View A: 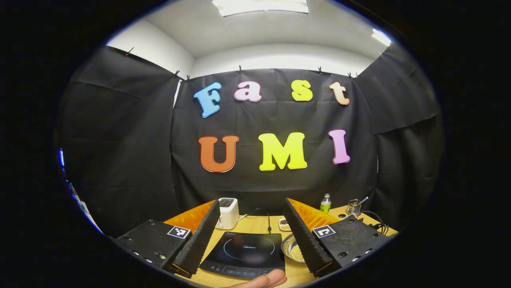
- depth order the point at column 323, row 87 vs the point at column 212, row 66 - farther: the point at column 212, row 66
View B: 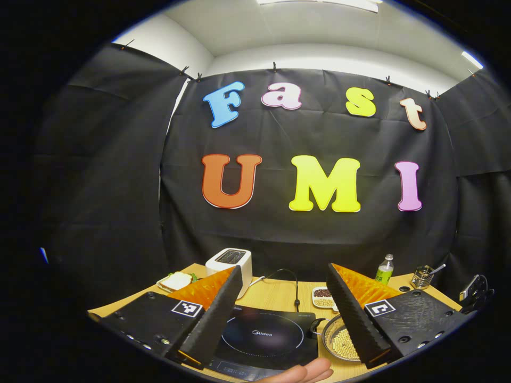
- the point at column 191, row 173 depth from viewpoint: 34 inches
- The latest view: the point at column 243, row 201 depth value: 32 inches
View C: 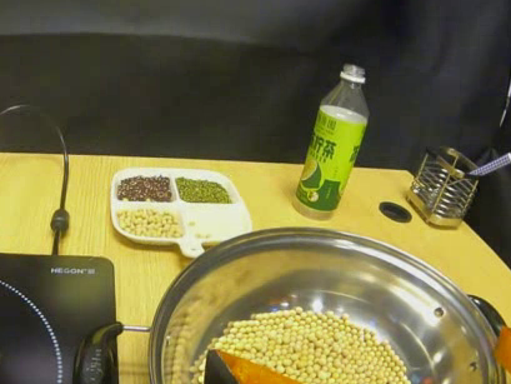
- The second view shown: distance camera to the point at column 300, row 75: 31 inches
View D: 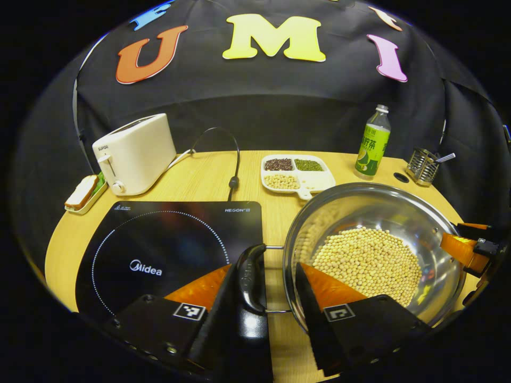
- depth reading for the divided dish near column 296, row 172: 14 inches
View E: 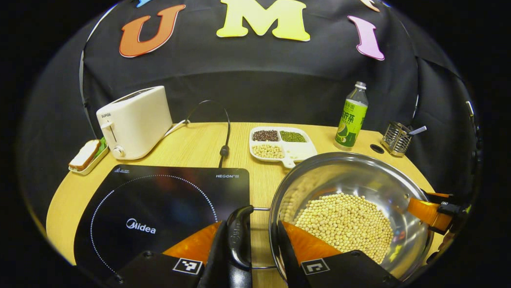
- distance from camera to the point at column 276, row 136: 15 inches
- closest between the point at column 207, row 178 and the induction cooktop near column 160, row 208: the induction cooktop near column 160, row 208
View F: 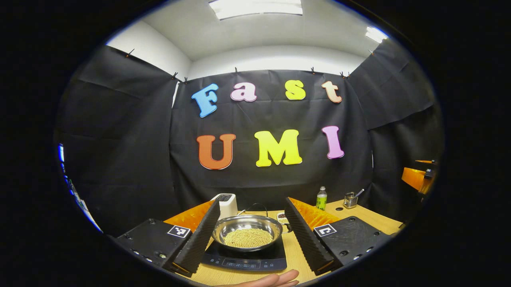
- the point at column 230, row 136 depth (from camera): 37 inches
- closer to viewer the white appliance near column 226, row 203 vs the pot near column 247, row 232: the pot
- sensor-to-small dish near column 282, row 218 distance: 24 inches
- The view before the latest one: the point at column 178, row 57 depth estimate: 17 inches
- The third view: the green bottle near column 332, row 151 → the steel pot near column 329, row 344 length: 9 inches
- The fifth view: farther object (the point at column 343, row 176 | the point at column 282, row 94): the point at column 282, row 94
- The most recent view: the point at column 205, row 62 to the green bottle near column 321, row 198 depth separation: 49 inches
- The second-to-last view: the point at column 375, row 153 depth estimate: 15 inches
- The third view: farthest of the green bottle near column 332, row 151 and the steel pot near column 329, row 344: the green bottle
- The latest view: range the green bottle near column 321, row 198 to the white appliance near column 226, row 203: 20 inches
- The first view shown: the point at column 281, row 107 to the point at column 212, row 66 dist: 64 inches
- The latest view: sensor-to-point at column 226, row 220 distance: 16 inches
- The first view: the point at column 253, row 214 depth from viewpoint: 32 inches
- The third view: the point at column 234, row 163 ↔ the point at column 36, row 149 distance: 13 inches
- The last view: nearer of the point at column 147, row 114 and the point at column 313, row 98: the point at column 147, row 114
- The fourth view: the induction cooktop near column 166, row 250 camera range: 7 inches
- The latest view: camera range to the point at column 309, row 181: 33 inches
